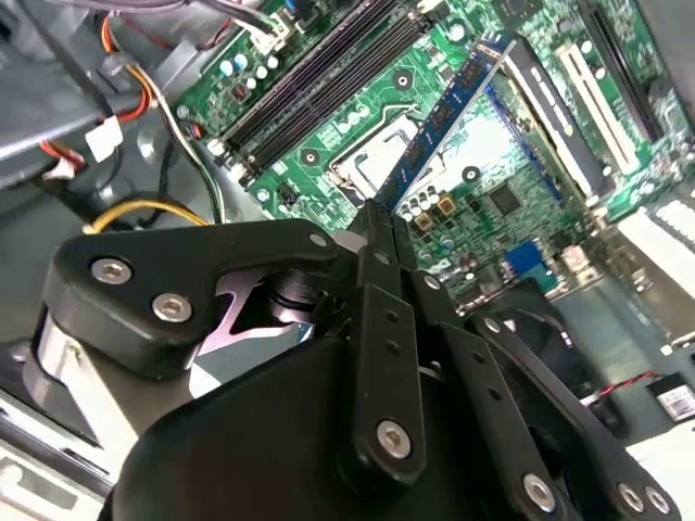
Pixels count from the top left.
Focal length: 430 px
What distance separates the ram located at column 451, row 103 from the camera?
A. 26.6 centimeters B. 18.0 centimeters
B
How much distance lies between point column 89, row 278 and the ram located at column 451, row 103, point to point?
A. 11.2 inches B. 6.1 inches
B
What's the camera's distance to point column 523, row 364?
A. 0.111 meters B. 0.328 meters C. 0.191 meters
A
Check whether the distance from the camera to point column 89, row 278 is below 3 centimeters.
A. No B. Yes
A
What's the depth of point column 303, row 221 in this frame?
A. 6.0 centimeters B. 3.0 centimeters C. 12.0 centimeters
C
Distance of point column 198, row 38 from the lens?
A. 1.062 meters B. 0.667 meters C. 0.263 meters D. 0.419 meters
C
